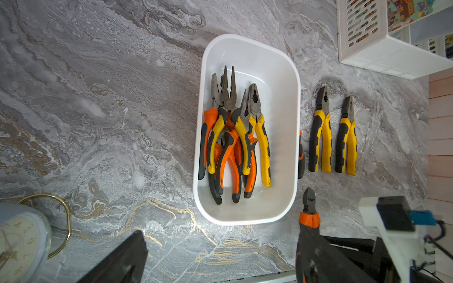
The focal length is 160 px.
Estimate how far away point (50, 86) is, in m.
0.203
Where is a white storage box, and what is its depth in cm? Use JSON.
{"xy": [265, 67], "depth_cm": 27.2}
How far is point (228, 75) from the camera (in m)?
0.278
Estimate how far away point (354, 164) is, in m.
0.366
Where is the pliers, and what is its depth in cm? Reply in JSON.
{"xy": [346, 137], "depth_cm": 36.1}
